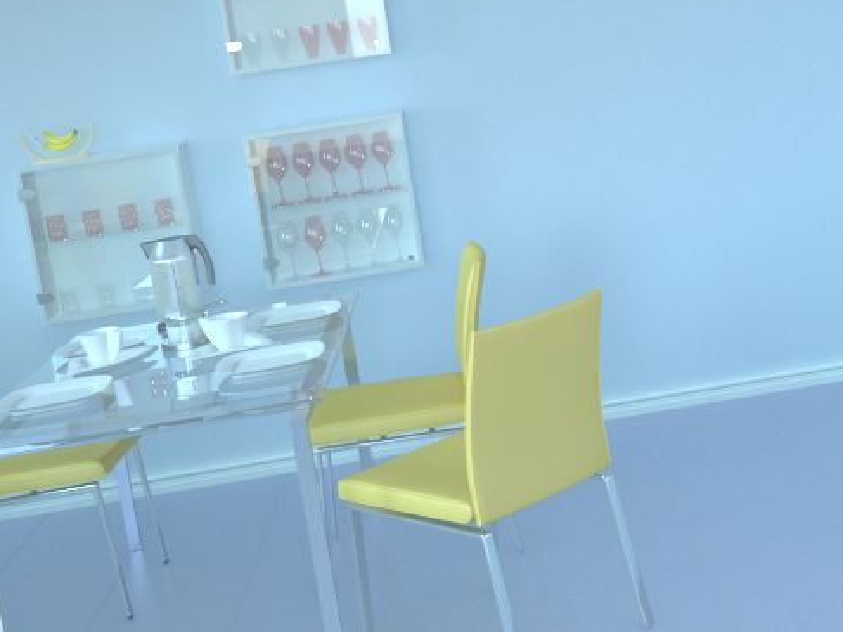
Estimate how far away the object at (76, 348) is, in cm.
369.9
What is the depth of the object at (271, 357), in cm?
323.7
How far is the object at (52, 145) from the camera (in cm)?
435.5
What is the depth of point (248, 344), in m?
3.437
